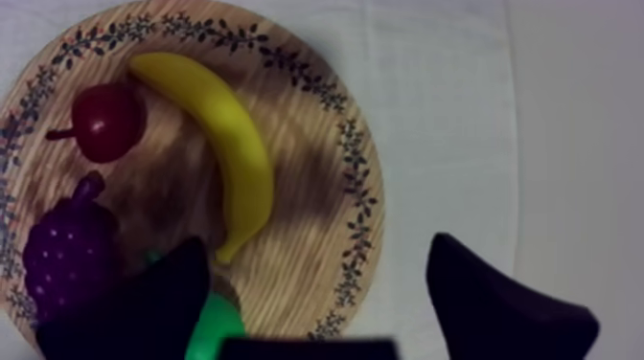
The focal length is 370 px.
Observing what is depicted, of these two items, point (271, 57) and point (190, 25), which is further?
point (271, 57)

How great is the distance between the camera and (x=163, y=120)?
22.8 centimetres

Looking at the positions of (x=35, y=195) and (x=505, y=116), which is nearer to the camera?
(x=35, y=195)

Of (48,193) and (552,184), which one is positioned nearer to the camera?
(48,193)

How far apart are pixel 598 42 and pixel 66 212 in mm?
471

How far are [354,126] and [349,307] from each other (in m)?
0.14

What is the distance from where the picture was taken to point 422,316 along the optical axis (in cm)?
33.9

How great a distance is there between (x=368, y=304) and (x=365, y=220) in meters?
0.08

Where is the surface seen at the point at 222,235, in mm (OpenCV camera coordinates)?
(-76, 37, 250)

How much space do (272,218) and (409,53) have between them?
0.18 meters

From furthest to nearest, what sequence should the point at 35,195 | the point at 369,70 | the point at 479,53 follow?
1. the point at 479,53
2. the point at 369,70
3. the point at 35,195

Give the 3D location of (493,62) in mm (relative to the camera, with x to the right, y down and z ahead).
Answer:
(173, -128, 361)

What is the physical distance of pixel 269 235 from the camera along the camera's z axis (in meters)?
0.27

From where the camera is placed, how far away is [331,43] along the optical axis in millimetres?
277

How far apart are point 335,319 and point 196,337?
0.12 m

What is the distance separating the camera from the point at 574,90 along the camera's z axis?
1.065ft

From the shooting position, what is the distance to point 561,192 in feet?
1.16

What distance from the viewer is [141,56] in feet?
0.67

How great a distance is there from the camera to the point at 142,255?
22.7 cm

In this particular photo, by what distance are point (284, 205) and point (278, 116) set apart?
64 mm

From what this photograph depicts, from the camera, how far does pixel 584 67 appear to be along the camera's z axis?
310mm

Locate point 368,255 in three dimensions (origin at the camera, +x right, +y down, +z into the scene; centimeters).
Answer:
(2.8, 5.8, 28.9)

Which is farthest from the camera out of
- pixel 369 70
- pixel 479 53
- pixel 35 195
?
pixel 479 53
